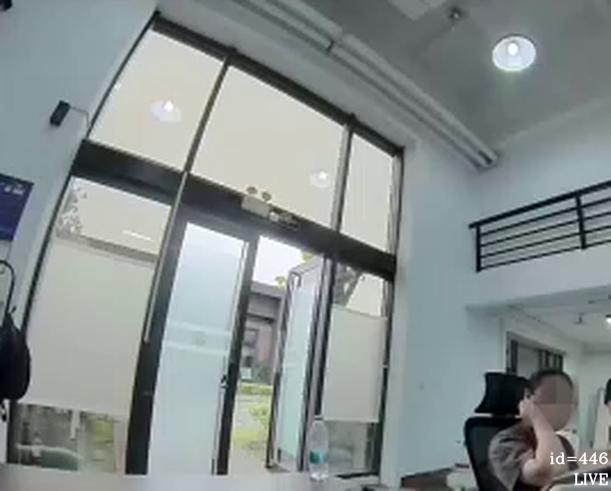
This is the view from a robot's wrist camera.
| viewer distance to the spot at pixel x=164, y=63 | 332 cm. |
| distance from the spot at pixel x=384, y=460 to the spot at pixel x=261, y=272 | 243 cm. |
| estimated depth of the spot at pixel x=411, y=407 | 336 cm. |
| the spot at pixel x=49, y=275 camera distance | 237 cm. |
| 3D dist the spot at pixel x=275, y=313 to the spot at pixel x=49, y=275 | 211 cm. |
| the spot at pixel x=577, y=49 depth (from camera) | 342 cm. |
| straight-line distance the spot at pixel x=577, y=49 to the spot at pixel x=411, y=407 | 492 cm. |
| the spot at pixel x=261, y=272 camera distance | 350 cm. |
